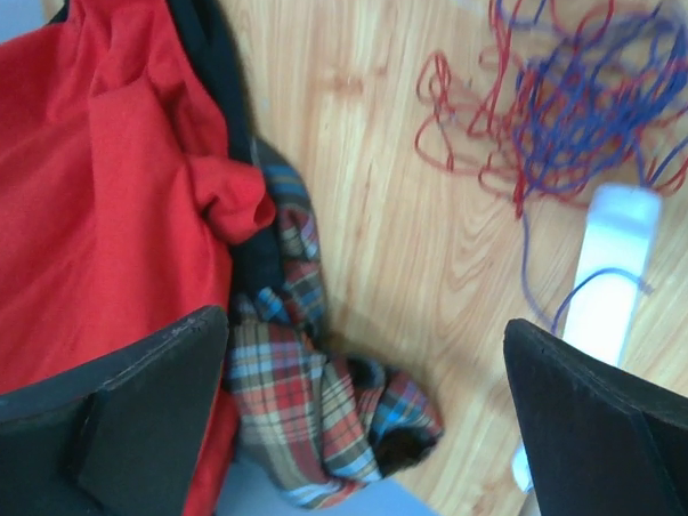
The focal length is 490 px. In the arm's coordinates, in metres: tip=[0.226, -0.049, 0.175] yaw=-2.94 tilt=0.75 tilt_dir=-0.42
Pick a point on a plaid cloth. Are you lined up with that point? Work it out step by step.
Plaid cloth: pixel (318, 405)
Spot straight below the gripper: (554, 190)
Gap right in the image: about -0.106 m
Gap up in the image: about -0.157 m
Image right, in the arm's axes = (cos(yaw), sin(yaw)) = (cos(-2.94), sin(-2.94)) = (-0.980, -0.200)
Image up, in the arm's axes = (-sin(yaw), cos(yaw)) = (0.200, -0.980)
Move = gap right * image right + gap up * image up = -0.106 * (-0.980, -0.200) + (-0.157) * (0.200, -0.980) = (0.072, 0.175) m
Goal = tip + move = (0.226, -0.049) + (0.072, 0.175) = (0.298, 0.126) m
Length of the move = sqrt(0.072^2 + 0.175^2) = 0.189 m
Lined up (within 0.02 m)? 0.189 >= 0.02, so no
